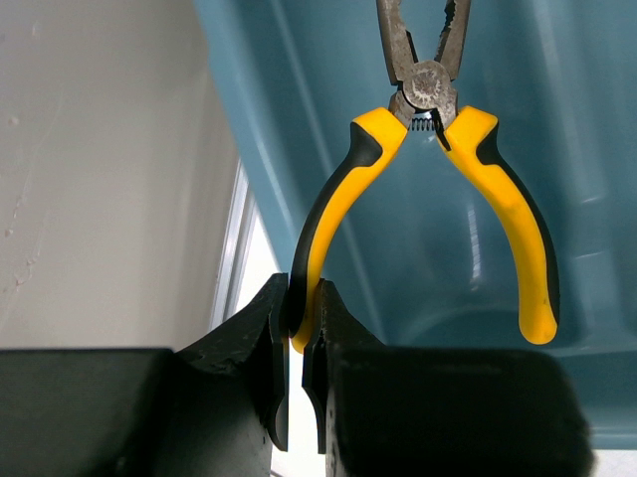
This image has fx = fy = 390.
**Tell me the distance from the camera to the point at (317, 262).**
Somewhere near 13.0 cm.

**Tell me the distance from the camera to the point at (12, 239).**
Somewhere near 18.0 cm.

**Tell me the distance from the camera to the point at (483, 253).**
Somewhere near 23.4 cm.

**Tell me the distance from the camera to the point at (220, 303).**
Somewhere near 34.4 cm.

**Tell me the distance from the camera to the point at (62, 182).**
Somewhere near 19.1 cm.

